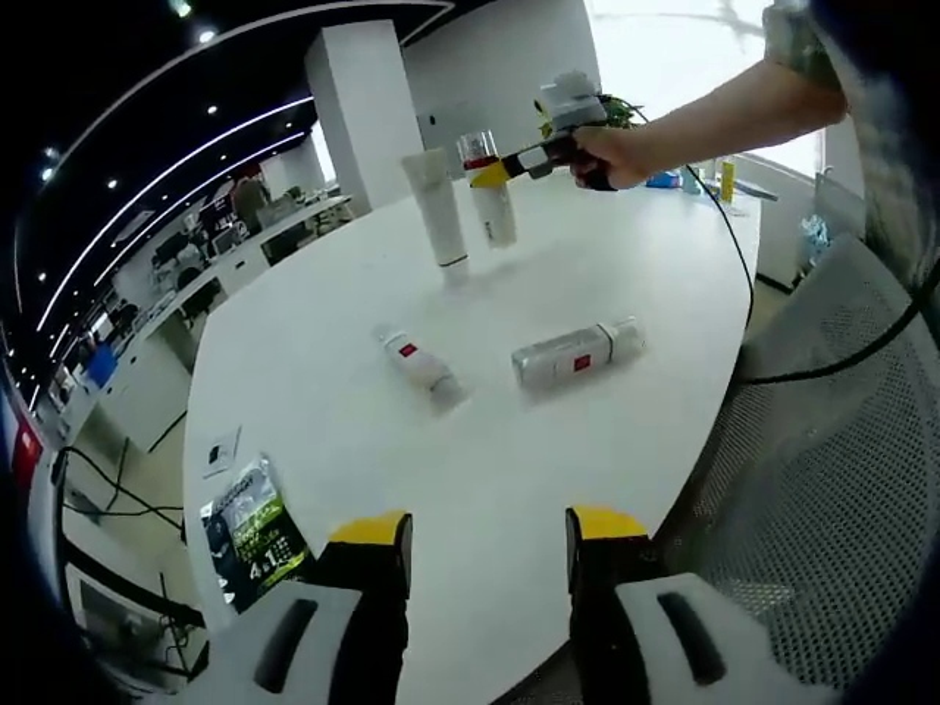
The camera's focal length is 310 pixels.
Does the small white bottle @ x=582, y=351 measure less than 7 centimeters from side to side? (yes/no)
yes

